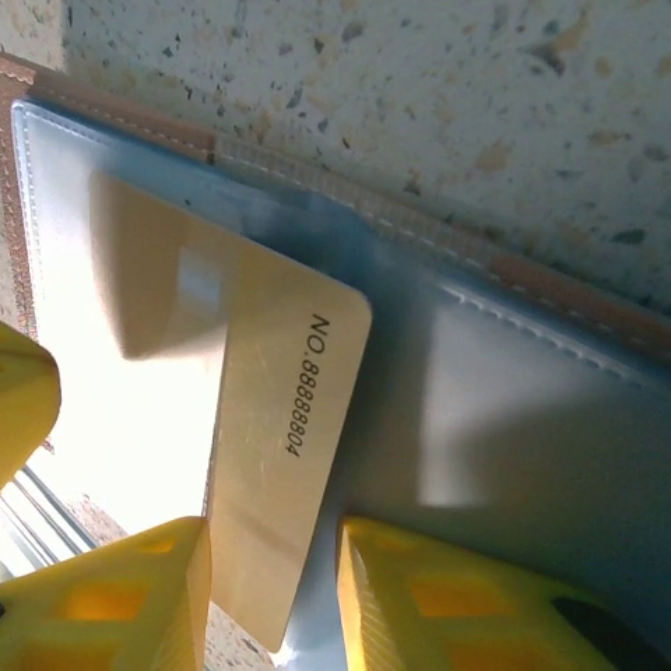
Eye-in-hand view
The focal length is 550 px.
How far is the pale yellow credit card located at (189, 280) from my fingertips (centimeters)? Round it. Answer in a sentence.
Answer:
The distance separating the pale yellow credit card located at (189, 280) from the fingertips is 5 centimeters.
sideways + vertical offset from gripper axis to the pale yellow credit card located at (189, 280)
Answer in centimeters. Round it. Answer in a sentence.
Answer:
It's 1 centimeter to the left and 4 centimeters up in the gripper's frame.
